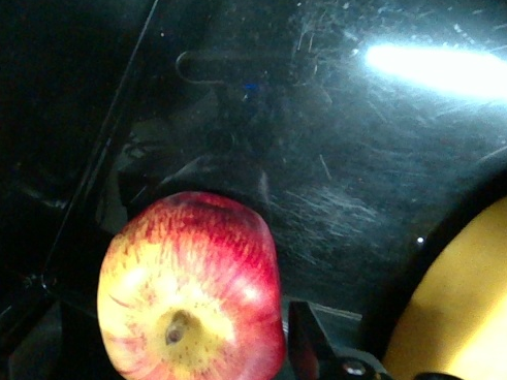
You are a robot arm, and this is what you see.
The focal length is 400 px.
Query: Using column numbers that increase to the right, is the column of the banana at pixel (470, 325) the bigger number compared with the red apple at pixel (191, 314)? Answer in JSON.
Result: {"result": "yes"}
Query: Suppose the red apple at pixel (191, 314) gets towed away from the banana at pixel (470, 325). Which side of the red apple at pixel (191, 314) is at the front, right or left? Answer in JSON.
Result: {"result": "left"}
